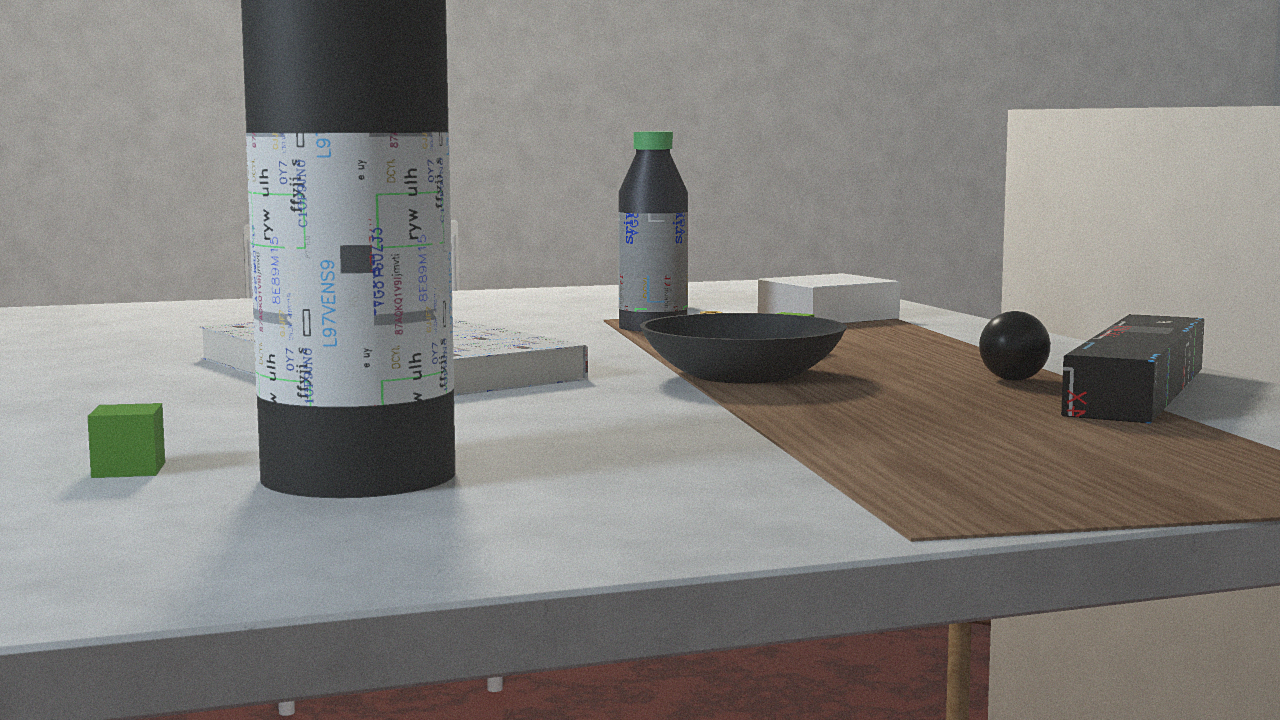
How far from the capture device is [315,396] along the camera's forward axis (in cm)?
66.2

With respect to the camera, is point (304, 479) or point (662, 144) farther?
point (662, 144)

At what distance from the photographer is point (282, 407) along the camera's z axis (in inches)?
26.37

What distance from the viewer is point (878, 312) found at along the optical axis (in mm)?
1244

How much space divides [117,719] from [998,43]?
4381mm

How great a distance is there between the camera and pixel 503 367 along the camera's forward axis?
3.073 ft

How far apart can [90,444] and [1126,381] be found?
1.707 feet

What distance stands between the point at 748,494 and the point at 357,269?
0.193 m

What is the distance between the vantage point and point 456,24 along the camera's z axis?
4086 mm

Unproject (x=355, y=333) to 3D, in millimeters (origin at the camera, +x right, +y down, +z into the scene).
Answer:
(-120, -11, 657)

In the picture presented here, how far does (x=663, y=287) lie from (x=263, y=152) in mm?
552

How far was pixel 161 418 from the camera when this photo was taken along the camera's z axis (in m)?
0.730

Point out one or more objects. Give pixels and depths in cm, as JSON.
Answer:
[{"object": "box", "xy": [1132, 368], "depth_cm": 82.0}, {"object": "bottle", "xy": [652, 234], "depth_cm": 117.2}]

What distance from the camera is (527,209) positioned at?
4215 mm

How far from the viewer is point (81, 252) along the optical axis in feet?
12.756

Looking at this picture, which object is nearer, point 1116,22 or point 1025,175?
point 1025,175

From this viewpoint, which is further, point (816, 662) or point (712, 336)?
point (816, 662)

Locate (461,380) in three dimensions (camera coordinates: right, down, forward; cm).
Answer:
(-10.6, 1.2, 92.0)
